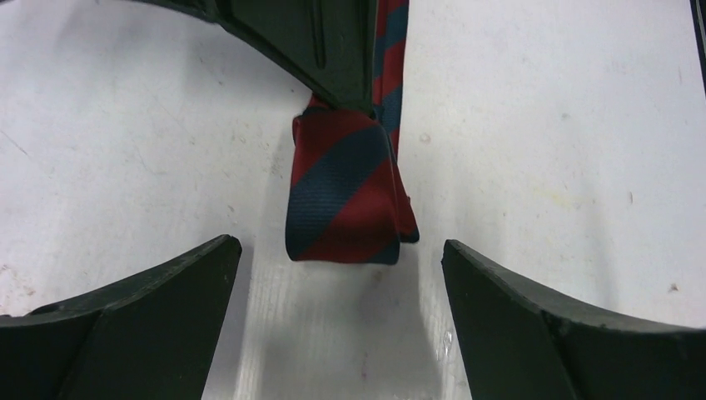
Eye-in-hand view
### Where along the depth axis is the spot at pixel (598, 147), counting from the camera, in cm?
20.4 cm.

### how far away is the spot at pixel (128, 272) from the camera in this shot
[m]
0.163 m.

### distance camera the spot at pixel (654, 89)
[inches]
8.6 in.

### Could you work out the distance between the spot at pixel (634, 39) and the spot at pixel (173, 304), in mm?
297 mm.

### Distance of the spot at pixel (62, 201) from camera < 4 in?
No.

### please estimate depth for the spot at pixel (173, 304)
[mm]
98 mm.

